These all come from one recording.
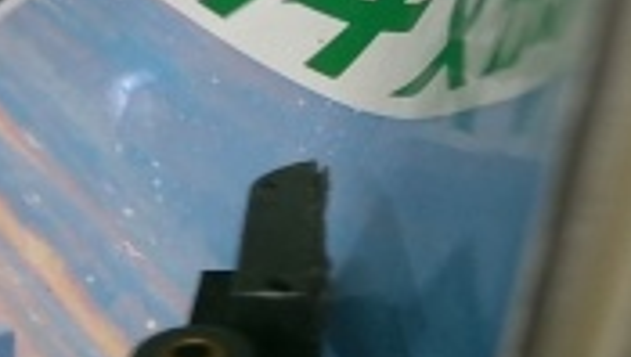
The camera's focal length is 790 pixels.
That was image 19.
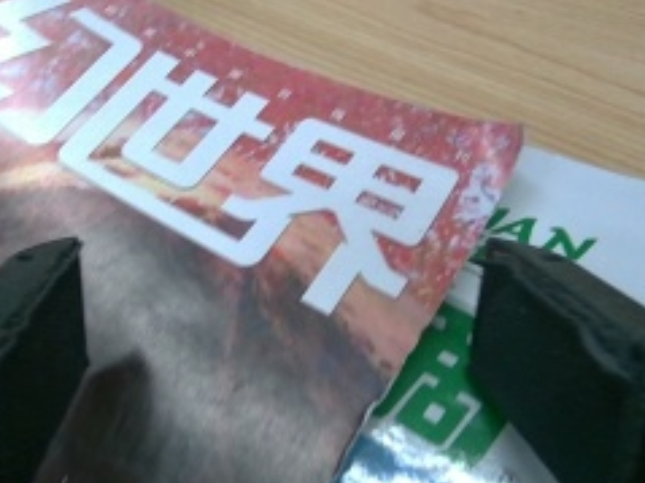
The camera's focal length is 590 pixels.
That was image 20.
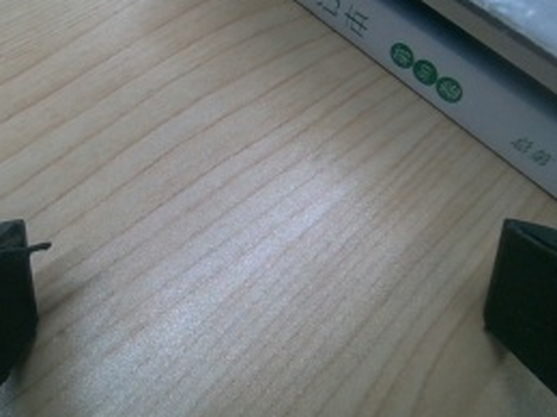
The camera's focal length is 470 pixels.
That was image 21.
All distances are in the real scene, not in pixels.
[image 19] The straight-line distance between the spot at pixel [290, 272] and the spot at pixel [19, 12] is 12 cm.
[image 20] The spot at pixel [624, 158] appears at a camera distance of 16 cm.
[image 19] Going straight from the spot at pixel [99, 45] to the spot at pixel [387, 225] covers 9 cm.
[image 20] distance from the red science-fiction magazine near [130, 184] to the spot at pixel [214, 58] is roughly 4 cm
